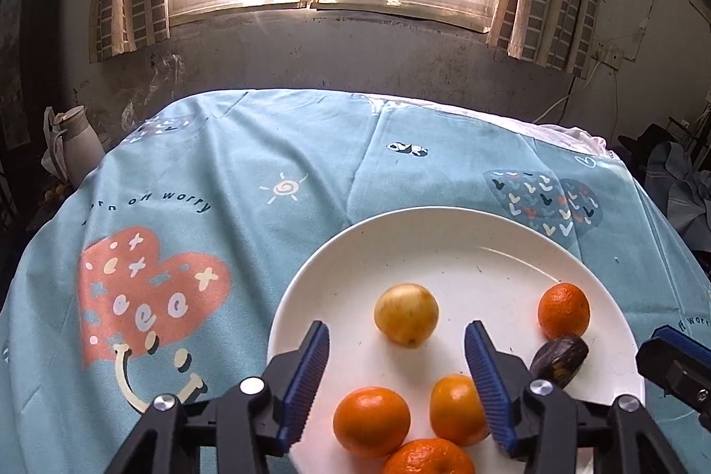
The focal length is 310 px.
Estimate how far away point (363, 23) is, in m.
0.754
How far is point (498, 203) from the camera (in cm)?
30.9
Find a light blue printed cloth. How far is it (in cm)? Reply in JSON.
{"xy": [185, 242], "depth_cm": 21.7}
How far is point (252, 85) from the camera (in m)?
0.836
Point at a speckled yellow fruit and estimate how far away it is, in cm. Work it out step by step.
Position in the image: (405, 313)
Edges: (385, 291), (429, 335)
Span in the image = √((429 - 385)² + (335 - 291)²) = 62 px
Physical span ≈ 3.7 cm
Distance from the camera = focal length × physical span / span in the image = 310 × 3.7 / 62 = 18.5 cm
